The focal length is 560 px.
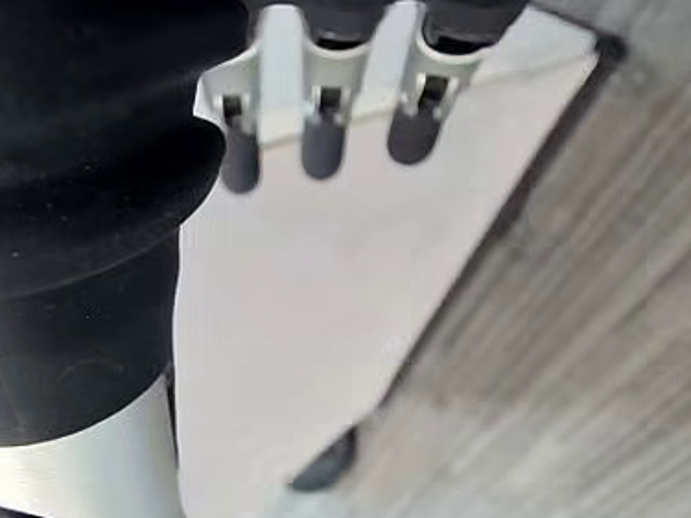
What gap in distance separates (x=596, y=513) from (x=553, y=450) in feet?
0.292

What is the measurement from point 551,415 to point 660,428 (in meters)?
0.120

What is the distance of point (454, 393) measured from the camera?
826 millimetres

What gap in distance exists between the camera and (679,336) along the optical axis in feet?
2.010

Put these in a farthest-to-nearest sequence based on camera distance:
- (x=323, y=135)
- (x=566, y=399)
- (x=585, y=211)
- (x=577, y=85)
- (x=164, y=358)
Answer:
1. (x=566, y=399)
2. (x=585, y=211)
3. (x=577, y=85)
4. (x=323, y=135)
5. (x=164, y=358)

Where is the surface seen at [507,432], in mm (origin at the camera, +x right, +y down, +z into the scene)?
(216, 235, 794)

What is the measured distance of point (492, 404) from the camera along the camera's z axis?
0.793m

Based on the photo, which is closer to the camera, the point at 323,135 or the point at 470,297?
the point at 323,135

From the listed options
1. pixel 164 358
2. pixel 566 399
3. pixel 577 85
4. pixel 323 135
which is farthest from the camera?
pixel 566 399

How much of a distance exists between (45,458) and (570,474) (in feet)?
2.639

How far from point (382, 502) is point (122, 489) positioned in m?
1.018

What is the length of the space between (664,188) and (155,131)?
604 mm

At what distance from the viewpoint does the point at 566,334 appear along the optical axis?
689 millimetres

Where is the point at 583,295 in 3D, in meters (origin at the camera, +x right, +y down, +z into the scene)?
(0.262, 0.040, 0.658)

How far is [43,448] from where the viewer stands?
6.1 cm

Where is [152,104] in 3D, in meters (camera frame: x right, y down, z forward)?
(-0.020, -0.016, 0.055)

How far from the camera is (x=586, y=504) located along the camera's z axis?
0.757 meters

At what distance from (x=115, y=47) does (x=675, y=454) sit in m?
0.756

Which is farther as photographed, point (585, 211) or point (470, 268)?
point (470, 268)

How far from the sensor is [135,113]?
5.4 cm

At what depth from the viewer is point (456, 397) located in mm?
827

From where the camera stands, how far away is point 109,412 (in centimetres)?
6.5
